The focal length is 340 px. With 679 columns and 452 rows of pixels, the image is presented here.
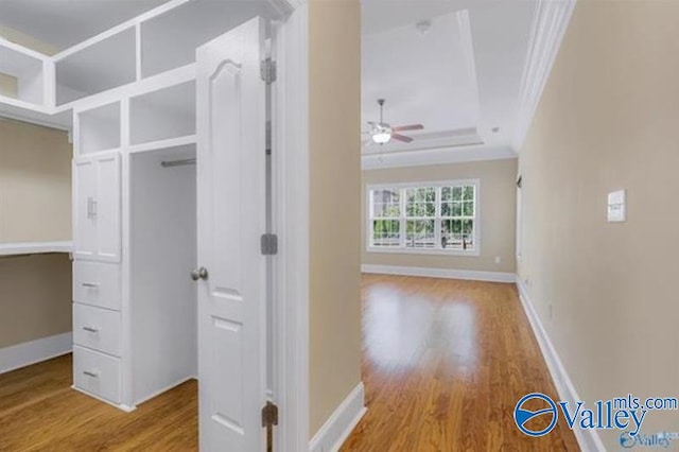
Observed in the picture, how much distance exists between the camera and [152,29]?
2354 mm

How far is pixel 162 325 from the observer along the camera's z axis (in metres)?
2.41

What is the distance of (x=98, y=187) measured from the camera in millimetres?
2287

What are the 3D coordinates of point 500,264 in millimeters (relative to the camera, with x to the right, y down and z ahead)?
(3186, 768, 6648)

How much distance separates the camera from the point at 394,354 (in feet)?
9.93

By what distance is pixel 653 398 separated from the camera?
110 centimetres

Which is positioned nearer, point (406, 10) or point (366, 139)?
point (406, 10)

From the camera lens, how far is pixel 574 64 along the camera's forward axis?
2012 mm

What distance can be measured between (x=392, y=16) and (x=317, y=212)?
1.63 meters

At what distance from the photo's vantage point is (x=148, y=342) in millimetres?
2301

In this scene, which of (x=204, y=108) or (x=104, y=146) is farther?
(x=104, y=146)

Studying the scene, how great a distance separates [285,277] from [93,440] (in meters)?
1.53

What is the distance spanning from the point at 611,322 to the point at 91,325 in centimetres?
302

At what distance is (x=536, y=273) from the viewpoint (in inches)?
146

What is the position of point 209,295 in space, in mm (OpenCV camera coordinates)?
(-629, 336, 1623)

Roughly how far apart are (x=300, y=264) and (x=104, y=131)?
2216mm

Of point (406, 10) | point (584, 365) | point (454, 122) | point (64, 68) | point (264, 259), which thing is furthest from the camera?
point (454, 122)

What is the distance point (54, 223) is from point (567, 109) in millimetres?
4274

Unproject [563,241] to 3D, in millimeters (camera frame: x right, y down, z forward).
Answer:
(1538, 105, 2299)

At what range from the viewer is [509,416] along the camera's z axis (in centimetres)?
203

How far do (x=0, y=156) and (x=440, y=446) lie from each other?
3.83 meters

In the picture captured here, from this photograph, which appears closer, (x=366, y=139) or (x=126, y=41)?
(x=126, y=41)

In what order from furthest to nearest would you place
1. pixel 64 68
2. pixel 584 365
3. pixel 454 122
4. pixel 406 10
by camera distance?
1. pixel 454 122
2. pixel 64 68
3. pixel 406 10
4. pixel 584 365
